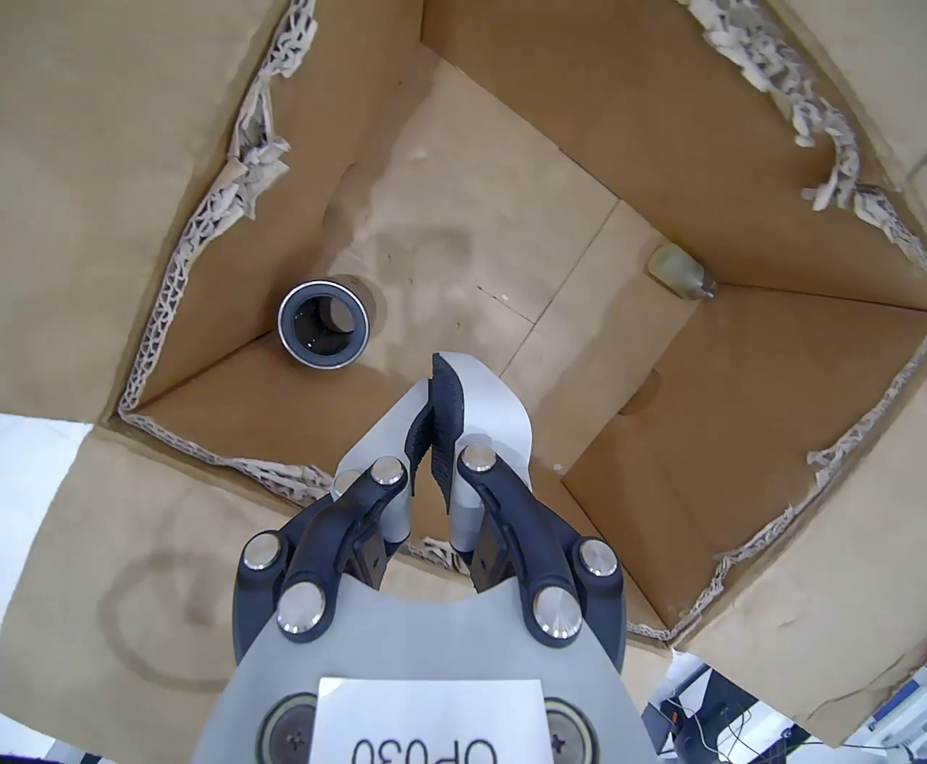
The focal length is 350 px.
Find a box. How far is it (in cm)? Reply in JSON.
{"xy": [145, 145], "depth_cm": 8.7}
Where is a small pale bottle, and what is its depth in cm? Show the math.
Location: (677, 270)
Opposite edges: (670, 291), (695, 259)
Size in pixels = √((695 - 670)² + (291 - 259)²) = 41 px
True size ≈ 2.8 cm
Distance = focal length × true size / size in pixels = 350 × 2.8 / 41 = 23.9 cm
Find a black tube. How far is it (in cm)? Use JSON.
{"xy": [324, 332], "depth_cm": 22.6}
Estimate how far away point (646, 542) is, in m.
0.232
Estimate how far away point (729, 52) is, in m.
0.099
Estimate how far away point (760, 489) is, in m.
0.183
